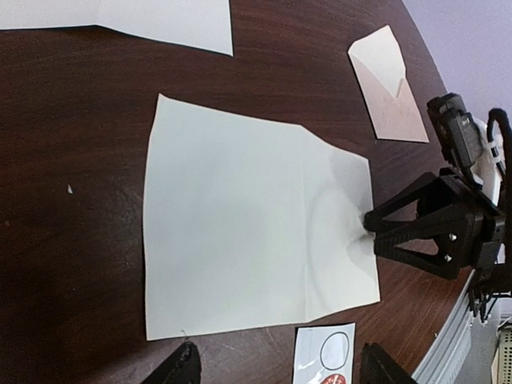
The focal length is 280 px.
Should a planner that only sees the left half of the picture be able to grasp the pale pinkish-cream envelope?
no
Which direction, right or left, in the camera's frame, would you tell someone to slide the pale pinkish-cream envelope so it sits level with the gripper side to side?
left
